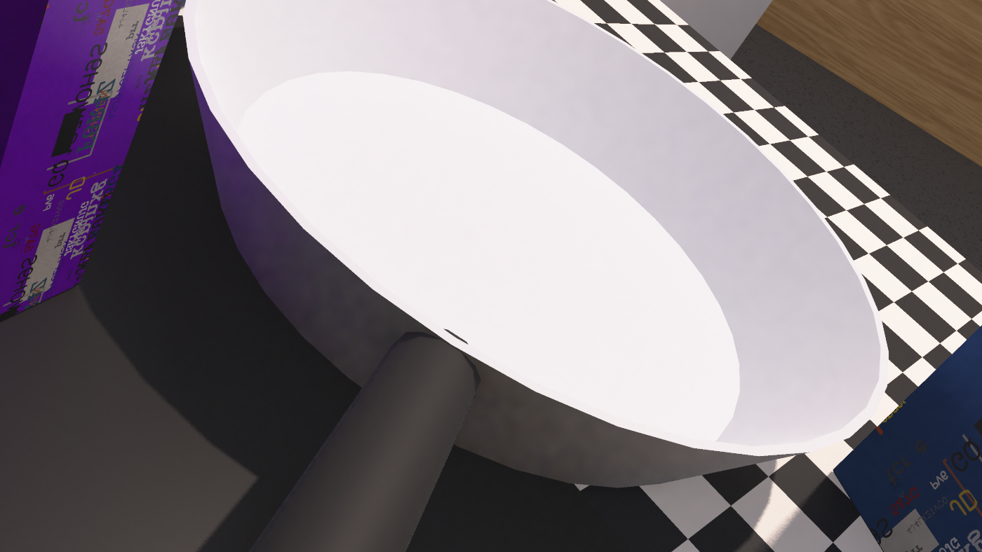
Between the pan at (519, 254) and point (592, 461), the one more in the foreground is point (592, 461).
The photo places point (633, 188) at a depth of 17 inches.
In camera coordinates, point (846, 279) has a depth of 15 inches.
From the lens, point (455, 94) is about 16 inches away.
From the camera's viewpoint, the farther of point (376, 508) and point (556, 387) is point (556, 387).
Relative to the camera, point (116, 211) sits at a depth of 11 inches.
